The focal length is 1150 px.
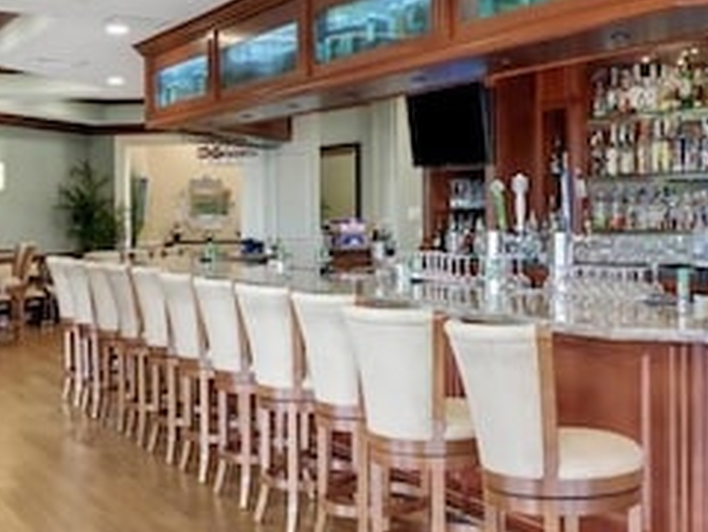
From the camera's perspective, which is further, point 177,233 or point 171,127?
point 177,233

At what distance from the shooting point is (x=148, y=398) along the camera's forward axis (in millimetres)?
7339

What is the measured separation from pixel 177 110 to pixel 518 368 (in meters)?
6.04

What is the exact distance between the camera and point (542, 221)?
8.28 m

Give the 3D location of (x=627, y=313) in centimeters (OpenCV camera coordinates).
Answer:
(98, 17, 408)

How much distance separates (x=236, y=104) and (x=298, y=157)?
10.7ft

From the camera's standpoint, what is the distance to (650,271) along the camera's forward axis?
5.53m

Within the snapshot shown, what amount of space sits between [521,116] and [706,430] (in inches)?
204

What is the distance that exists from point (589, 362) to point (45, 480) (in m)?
3.31

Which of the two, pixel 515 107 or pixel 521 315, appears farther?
pixel 515 107

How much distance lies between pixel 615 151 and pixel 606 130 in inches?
7.4

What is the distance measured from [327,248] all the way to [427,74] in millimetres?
4408

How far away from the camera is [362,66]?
6.06m

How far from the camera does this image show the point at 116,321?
7586mm

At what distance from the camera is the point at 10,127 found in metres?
15.2

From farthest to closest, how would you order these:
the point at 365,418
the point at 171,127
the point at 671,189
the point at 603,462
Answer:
the point at 171,127
the point at 671,189
the point at 365,418
the point at 603,462

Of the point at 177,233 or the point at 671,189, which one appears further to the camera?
the point at 177,233

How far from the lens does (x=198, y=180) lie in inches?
733

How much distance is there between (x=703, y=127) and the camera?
7228 mm

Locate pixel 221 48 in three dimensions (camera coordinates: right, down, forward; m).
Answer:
(-0.88, -1.48, 7.93)

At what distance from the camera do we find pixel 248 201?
1222 centimetres

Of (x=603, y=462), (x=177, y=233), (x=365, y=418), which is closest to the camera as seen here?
(x=603, y=462)

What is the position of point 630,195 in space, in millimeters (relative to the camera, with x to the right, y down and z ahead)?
(1903, -485, 7771)
